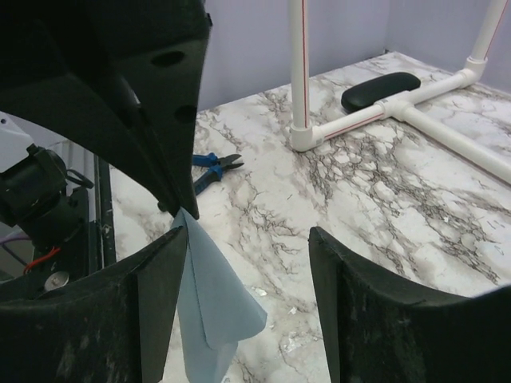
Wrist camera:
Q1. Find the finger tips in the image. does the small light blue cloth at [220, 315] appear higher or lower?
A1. lower

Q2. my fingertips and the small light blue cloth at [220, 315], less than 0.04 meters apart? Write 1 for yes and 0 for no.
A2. 0

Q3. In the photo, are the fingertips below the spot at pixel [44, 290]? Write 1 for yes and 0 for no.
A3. 0

